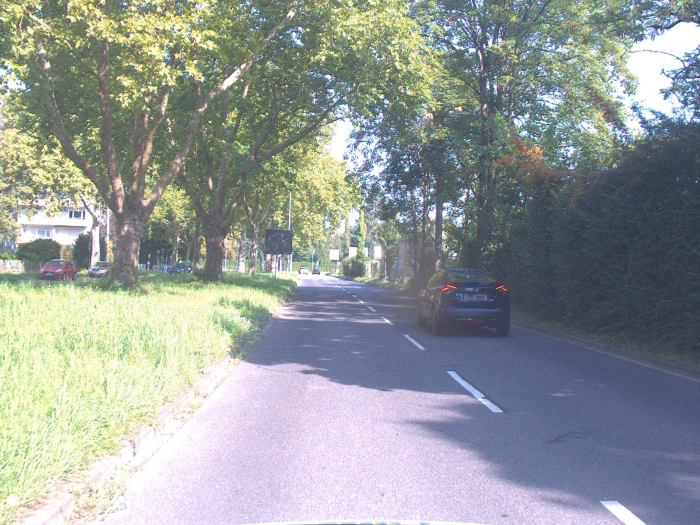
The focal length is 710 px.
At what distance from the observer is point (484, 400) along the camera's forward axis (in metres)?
8.78

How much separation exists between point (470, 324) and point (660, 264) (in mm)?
4234

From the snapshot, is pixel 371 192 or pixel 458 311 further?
pixel 371 192

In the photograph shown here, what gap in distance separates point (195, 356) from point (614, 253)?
9151 millimetres

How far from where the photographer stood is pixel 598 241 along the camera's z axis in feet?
49.2

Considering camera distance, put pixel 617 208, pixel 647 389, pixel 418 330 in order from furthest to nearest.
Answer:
pixel 418 330 → pixel 617 208 → pixel 647 389

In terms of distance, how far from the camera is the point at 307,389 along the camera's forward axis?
922 cm

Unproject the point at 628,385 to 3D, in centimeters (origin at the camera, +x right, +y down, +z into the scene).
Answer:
(394, 166, 1006)

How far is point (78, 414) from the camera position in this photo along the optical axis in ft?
18.1

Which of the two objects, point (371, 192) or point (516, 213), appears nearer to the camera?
point (516, 213)

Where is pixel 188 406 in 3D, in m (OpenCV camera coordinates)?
(-1.78, 1.52, 7.79)

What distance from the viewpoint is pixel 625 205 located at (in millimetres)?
13494

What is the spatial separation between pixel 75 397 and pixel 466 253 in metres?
27.2

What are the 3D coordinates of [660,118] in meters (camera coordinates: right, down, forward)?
(5.66, -2.50, 12.96)

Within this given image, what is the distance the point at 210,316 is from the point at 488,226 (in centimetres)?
1422

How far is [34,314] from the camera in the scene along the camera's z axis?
11.2m

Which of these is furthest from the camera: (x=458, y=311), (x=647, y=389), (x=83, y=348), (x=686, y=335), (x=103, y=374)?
(x=458, y=311)

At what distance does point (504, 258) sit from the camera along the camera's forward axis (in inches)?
948

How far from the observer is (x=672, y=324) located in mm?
12696

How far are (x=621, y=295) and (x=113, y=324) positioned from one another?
32.0ft

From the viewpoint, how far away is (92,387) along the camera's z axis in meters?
6.43

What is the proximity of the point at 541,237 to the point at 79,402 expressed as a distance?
14915mm

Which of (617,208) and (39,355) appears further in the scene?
(617,208)
